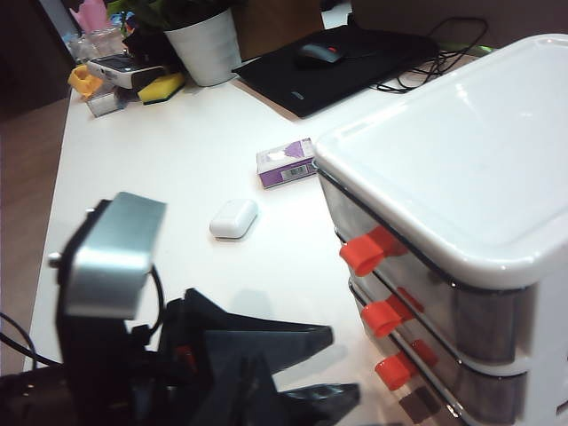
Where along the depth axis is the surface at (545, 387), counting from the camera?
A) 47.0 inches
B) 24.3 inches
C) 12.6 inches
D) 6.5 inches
D)
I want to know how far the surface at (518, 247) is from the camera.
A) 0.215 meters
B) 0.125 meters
B)
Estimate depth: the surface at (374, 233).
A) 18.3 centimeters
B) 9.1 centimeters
A)
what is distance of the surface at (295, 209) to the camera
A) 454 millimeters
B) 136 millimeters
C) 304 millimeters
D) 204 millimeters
A)
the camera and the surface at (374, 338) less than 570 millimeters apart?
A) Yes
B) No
A)
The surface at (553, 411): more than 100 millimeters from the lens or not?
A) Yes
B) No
A)
